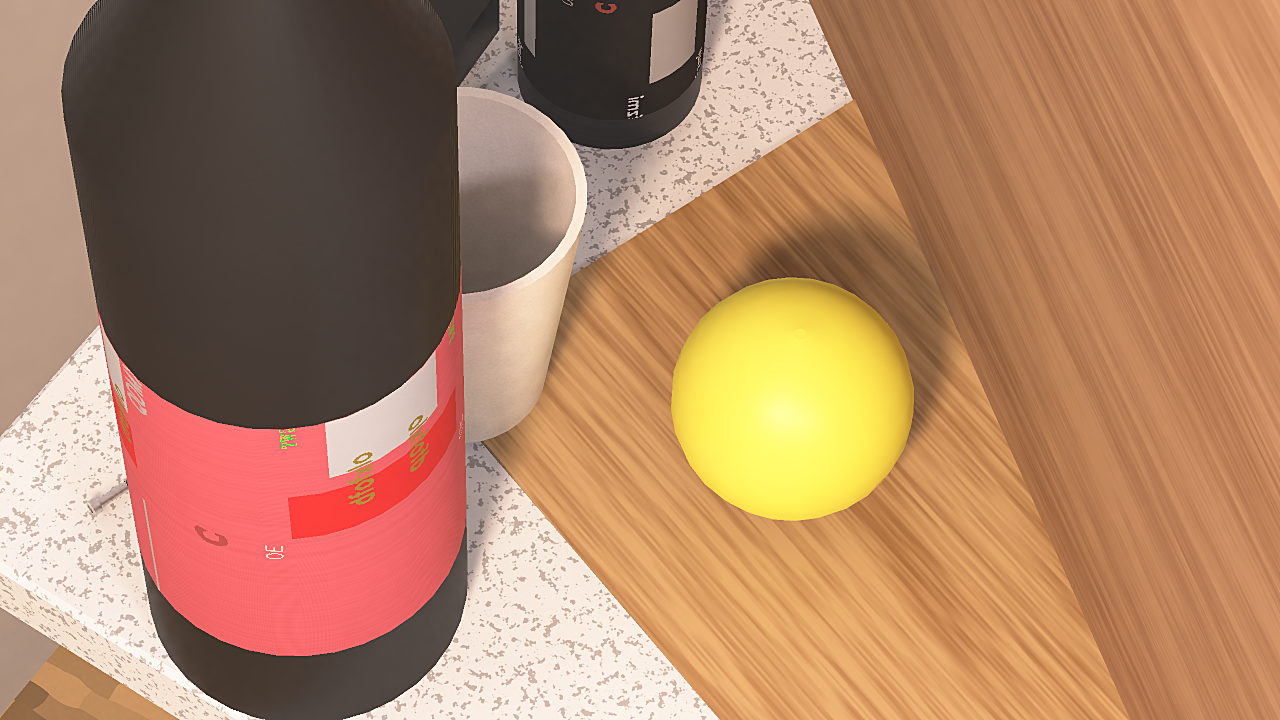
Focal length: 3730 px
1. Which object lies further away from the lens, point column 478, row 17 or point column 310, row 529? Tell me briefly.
Looks like point column 478, row 17.
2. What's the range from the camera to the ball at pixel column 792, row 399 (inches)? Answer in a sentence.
I'd estimate 39.0 in.
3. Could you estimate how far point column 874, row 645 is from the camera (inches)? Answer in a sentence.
Point column 874, row 645 sits about 40.2 in away.
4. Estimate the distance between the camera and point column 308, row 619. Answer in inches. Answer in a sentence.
It's roughly 37.6 in from the lens.
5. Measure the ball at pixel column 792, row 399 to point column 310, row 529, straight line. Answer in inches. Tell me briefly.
Around 5.7 in.
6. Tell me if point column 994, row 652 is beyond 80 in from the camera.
no
